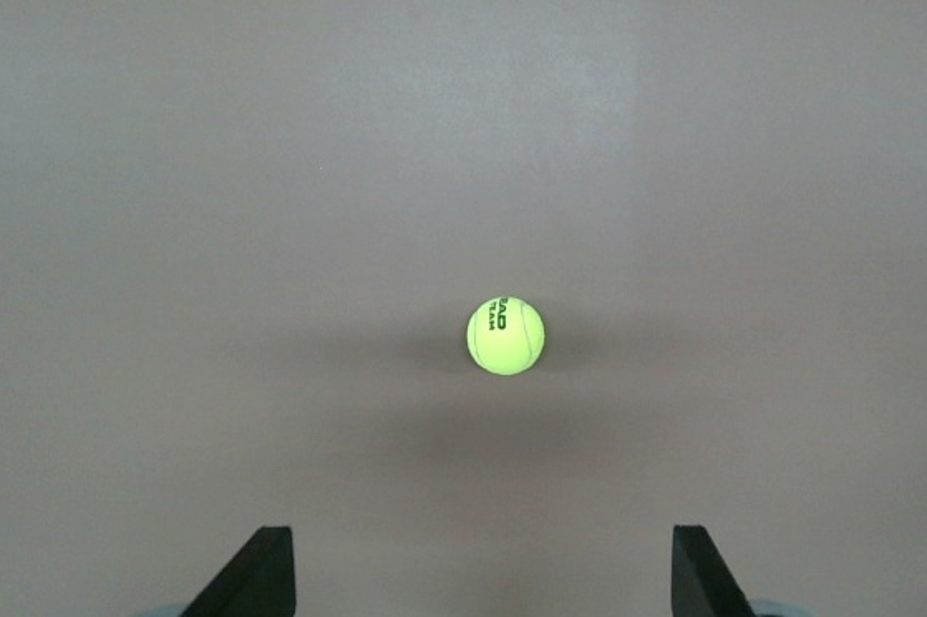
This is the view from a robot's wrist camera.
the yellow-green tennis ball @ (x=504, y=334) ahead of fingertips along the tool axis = 13.7 inches
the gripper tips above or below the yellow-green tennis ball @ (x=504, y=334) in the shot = below
